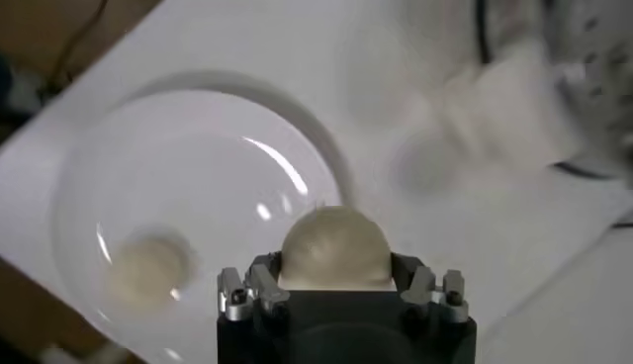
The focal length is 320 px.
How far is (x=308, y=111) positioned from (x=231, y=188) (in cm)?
12.4

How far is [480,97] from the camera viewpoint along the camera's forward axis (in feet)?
0.659

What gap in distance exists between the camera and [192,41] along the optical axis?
0.338m

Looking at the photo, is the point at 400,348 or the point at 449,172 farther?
the point at 449,172

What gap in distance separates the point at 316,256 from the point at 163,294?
0.820ft

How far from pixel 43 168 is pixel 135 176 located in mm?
95

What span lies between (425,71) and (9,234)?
0.501m

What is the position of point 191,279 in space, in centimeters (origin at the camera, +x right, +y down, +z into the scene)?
(-15.6, 11.6, 39.0)

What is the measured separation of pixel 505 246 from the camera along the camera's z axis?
0.453 metres

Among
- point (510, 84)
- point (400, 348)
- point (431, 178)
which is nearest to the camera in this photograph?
point (400, 348)

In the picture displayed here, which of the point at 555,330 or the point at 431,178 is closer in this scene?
the point at 431,178

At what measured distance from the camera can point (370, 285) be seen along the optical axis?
0.717ft

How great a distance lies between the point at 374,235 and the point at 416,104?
221 millimetres

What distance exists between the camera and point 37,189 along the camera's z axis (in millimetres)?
346

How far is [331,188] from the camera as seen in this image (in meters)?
0.370

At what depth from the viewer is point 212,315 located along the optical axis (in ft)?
1.328

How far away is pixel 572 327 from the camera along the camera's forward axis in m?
0.469

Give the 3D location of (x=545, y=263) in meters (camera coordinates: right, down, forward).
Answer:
(0.329, 0.117, 0.469)

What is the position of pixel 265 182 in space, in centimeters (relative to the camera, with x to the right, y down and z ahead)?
(-6.3, -0.1, 37.3)

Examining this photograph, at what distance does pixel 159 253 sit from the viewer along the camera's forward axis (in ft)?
1.212

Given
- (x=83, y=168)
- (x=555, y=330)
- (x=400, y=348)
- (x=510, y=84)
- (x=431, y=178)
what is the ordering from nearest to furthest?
1. (x=400, y=348)
2. (x=510, y=84)
3. (x=83, y=168)
4. (x=431, y=178)
5. (x=555, y=330)

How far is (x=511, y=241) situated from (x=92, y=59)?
46.22 inches
